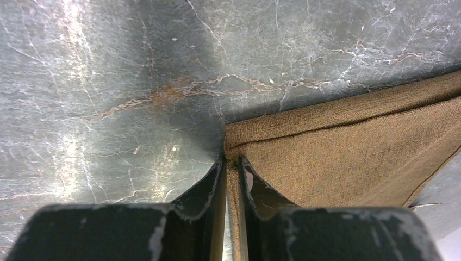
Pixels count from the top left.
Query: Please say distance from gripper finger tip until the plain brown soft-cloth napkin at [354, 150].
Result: 10.1 cm
